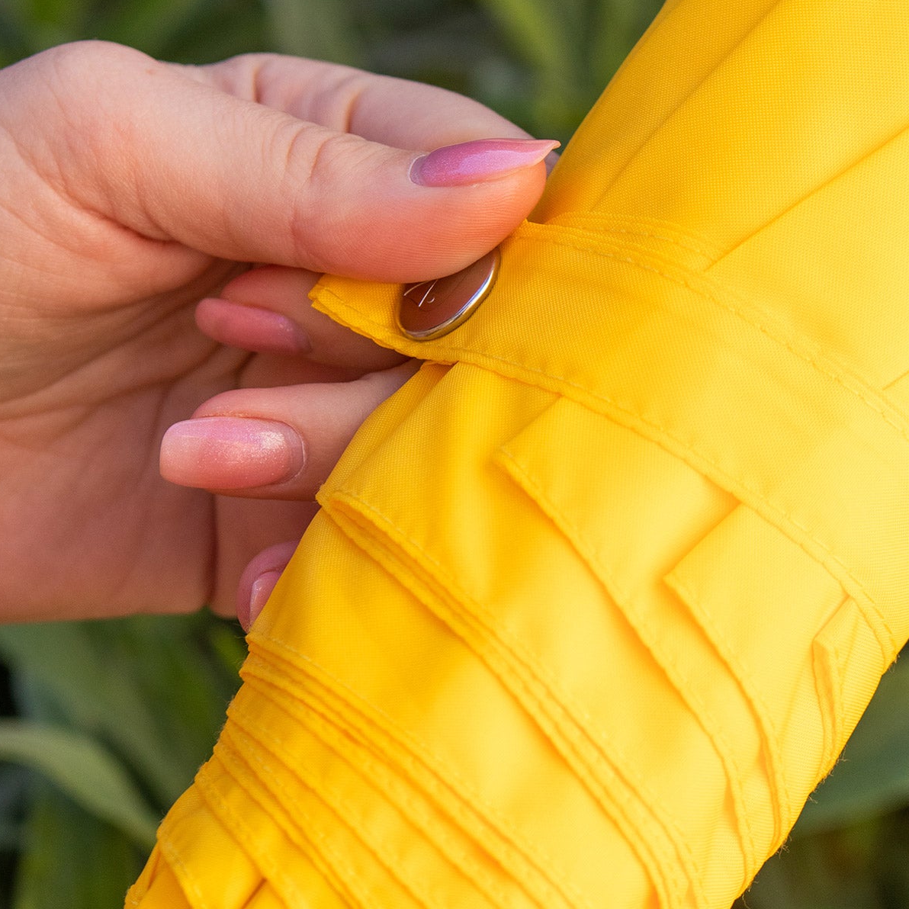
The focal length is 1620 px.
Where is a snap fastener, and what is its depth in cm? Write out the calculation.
Pixel: (446, 300)
Opposite edges: (400, 329), (498, 265)
Apparent size = √((498 - 400)² + (329 - 265)²) = 117 px
Real size ≈ 1.5 cm
Distance from the camera = focal length · real size / apparent size = 1620 · 1.5 / 117 = 20.8 cm
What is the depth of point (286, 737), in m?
0.187
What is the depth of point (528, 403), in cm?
19.1
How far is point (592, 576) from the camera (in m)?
0.180
